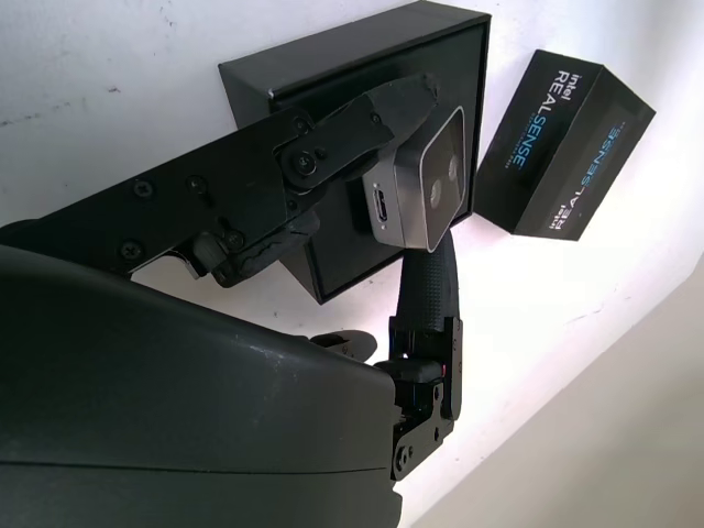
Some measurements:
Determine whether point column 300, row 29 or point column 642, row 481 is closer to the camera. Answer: Point column 300, row 29
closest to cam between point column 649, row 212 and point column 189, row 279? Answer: Point column 189, row 279
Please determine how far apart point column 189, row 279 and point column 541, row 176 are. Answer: 17.5 cm
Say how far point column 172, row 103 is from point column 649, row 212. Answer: 49.6 cm
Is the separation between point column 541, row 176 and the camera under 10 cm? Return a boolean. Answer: False
